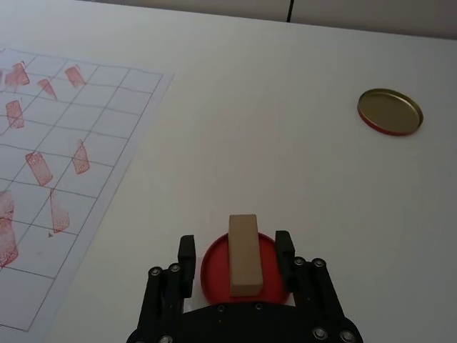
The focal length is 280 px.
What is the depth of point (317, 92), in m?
0.303
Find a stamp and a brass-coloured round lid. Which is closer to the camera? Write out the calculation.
Stamp: at (243, 253), depth ≈ 17.4 cm
Brass-coloured round lid: at (389, 110), depth ≈ 28.8 cm
Comparison: 17.4 < 28.8
Closer: stamp
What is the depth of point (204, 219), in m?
0.225
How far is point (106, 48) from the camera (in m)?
0.326
